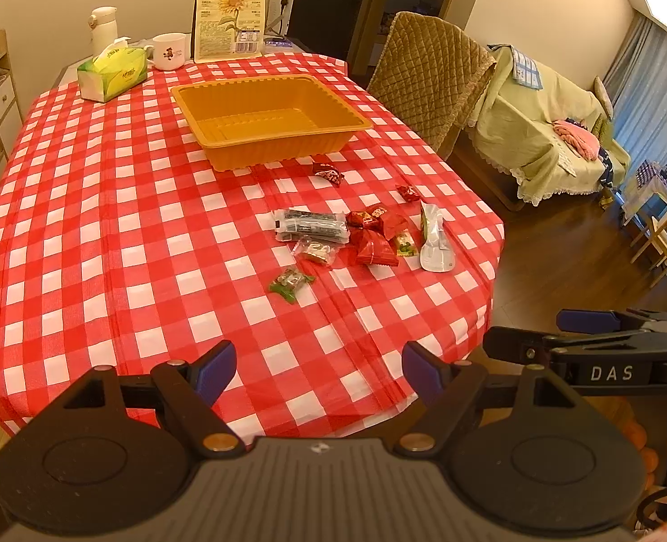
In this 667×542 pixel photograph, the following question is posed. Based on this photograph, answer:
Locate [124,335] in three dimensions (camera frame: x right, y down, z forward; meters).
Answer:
(-0.202, 0.064, 0.276)

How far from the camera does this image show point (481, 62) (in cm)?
81.1

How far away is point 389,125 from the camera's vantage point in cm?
65.1

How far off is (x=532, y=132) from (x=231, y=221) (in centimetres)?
196.5

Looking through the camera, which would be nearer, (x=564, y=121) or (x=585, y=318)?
(x=585, y=318)

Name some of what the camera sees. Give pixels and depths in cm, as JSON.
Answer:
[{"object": "white mug", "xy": [168, 57], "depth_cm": 60.1}, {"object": "black packet", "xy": [309, 225], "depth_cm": 38.8}, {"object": "silver pouch", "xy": [436, 246], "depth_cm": 42.6}, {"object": "green candy", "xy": [290, 283], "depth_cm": 34.5}, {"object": "sunflower seed bag", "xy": [232, 20], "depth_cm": 65.9}, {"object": "white bottle", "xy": [103, 23], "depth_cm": 46.7}]

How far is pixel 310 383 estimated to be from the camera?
0.300 metres

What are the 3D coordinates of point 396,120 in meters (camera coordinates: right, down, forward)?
(0.140, -0.331, 0.677)

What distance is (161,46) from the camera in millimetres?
572

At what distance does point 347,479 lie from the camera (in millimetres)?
51

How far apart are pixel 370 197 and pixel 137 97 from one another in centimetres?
52.2

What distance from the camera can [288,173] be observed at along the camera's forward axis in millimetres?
470

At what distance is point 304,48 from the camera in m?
0.905

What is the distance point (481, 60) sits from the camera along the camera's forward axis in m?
0.810

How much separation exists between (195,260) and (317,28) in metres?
1.205

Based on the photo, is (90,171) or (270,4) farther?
(270,4)

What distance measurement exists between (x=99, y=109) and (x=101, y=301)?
0.464 m
